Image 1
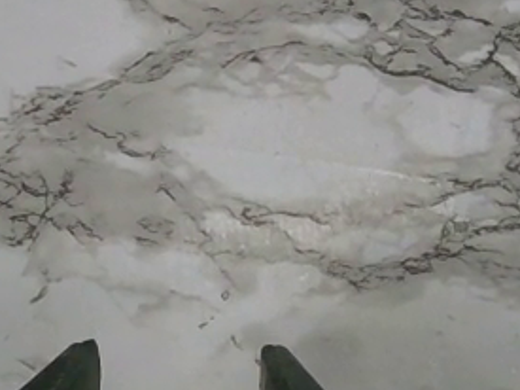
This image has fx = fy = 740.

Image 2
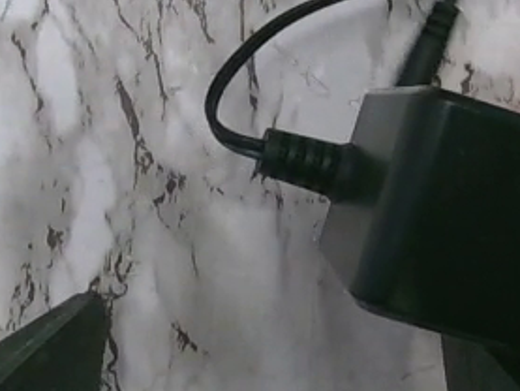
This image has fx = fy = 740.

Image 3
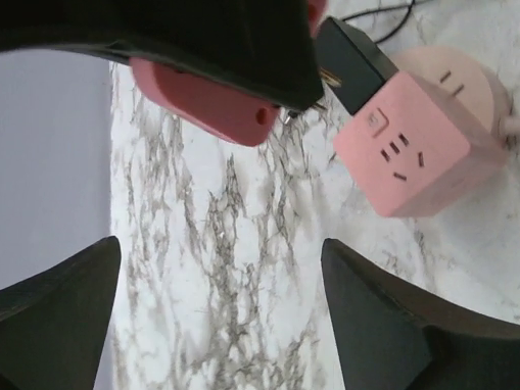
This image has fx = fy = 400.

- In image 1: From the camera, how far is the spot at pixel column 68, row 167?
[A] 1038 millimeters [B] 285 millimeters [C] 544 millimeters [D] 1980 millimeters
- [B]
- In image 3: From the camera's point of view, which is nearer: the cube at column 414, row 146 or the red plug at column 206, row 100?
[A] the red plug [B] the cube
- [A]
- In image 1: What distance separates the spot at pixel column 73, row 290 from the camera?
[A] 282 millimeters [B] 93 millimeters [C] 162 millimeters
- [A]
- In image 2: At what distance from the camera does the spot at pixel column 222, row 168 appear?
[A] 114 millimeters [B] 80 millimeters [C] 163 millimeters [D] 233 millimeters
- [C]
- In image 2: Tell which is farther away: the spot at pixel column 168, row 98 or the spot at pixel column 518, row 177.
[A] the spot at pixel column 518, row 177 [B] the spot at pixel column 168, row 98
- [B]
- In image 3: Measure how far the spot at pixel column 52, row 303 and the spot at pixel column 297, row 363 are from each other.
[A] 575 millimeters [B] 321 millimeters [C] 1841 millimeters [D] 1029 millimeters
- [B]
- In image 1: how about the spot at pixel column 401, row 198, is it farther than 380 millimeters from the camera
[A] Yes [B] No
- [B]
